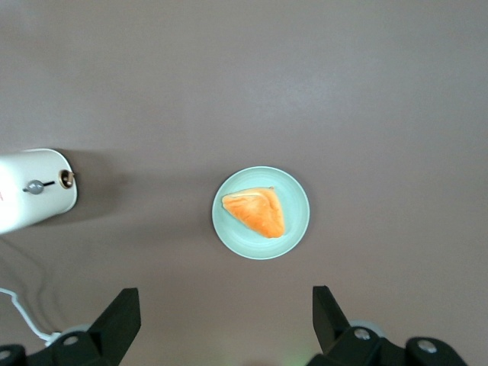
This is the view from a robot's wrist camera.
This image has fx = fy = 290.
I'm wondering whether the plate at pixel 294,211 is less wide than 0.4 metres. Write 1 for yes and 0 for no. Answer: 1
the depth at the toaster at pixel 34,189 (metres)? Answer in a sentence. Answer: The depth is 0.472 metres.
